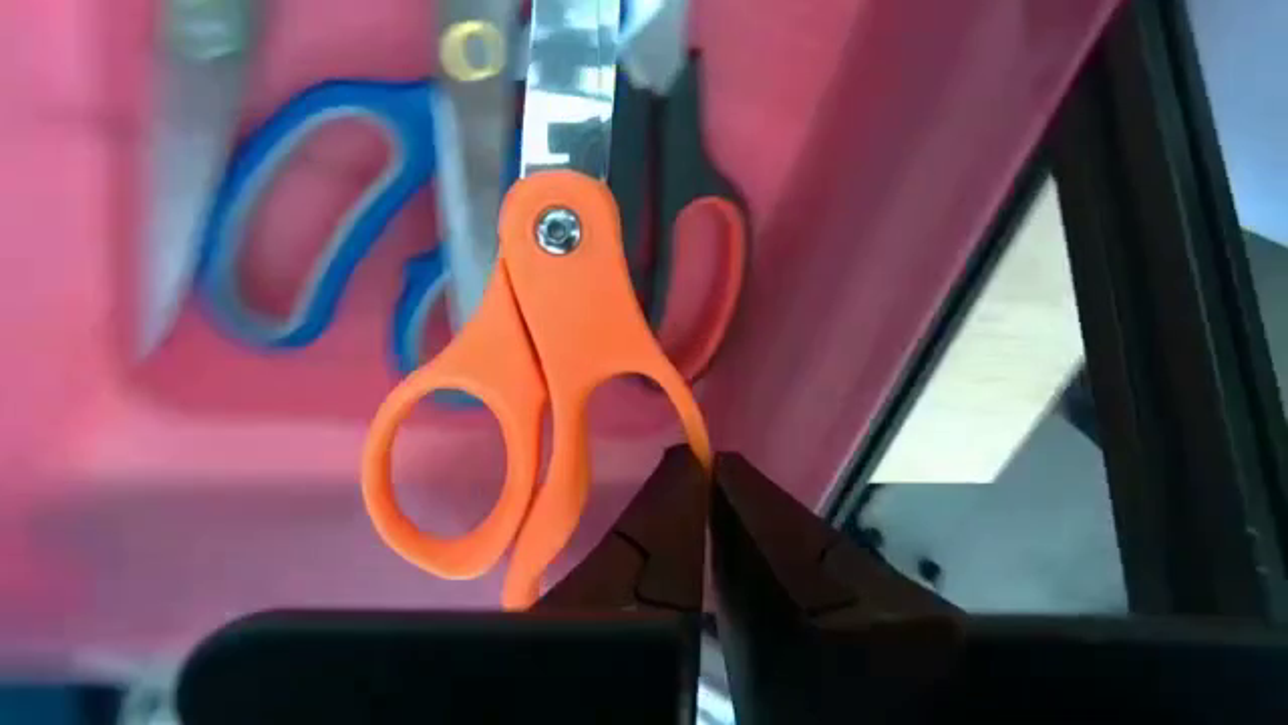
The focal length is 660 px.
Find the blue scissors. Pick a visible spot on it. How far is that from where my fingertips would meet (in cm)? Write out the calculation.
Where the fingertips would meet: at (706, 477), depth ~ 10.9 cm
Blue scissors: at (395, 103), depth ~ 14.2 cm
Forward = object depth - fingertip depth = 14.2 - 10.9 = 3.3 cm
Right of the fingertips ~ -6.5 cm
Down from the fingertips ~ -7.6 cm
Distance = sqrt(forward**2 + right**2 + down**2) = sqrt(3.3**2 + (-6.5)**2 + (-7.6)**2) = 10.5 cm
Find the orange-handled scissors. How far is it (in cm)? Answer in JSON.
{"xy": [556, 335], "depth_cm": 9.4}
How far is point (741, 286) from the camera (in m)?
0.209
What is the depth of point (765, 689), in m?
0.071
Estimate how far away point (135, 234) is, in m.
0.152
